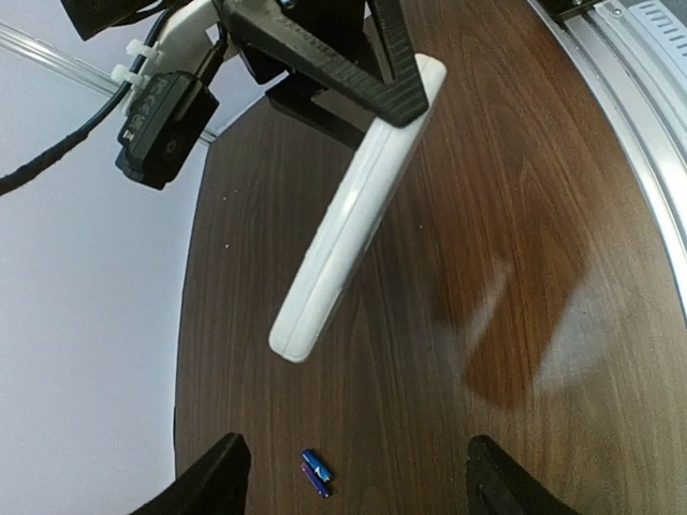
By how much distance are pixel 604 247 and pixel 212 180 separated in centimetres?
69.1

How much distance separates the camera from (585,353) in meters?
0.210

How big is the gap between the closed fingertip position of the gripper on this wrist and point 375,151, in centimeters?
9.8

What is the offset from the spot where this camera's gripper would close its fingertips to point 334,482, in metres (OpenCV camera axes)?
(-0.019, 0.155, 0.218)

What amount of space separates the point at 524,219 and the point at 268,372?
12.82 inches

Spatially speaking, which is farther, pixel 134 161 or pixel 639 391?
pixel 639 391

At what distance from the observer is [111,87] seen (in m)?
0.625

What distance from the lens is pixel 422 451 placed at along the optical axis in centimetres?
26.8

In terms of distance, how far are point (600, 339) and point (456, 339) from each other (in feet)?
0.373

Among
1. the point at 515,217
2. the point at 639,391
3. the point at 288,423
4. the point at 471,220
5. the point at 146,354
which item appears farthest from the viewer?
the point at 146,354

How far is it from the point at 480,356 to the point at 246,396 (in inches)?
12.02

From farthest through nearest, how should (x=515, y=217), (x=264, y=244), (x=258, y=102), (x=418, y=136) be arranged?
(x=258, y=102), (x=264, y=244), (x=515, y=217), (x=418, y=136)

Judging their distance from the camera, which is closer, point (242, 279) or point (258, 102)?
point (242, 279)

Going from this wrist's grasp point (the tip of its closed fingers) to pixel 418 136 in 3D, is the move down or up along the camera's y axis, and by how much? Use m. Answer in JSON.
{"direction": "up", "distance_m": 0.102}

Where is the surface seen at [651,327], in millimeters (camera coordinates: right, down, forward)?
(199, 40, 184)

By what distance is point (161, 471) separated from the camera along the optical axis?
1.709ft

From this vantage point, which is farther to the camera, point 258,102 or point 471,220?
point 258,102

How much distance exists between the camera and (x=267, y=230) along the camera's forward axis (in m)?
0.497

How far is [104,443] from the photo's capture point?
46.6cm

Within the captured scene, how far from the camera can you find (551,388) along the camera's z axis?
21.9 cm

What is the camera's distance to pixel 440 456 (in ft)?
0.841

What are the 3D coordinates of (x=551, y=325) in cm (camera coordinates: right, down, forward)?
(14.3, 4.1, 23.2)

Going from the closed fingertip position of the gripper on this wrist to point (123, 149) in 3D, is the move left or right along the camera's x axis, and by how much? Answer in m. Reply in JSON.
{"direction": "left", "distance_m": 0.102}

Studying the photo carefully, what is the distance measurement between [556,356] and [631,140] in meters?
0.182

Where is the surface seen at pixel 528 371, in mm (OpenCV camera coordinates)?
(127, 75, 234)

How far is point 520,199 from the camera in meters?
0.274

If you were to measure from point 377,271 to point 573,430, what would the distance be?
22.5cm
